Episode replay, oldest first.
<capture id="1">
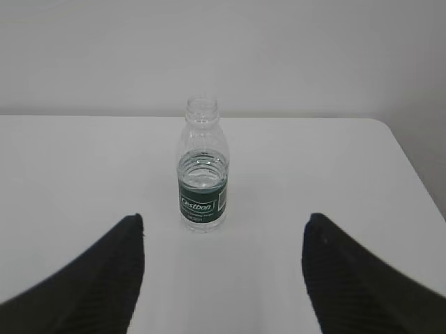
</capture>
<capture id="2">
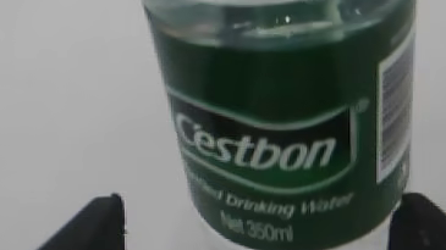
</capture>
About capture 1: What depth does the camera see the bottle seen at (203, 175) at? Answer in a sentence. Its depth is about 36.9 cm.
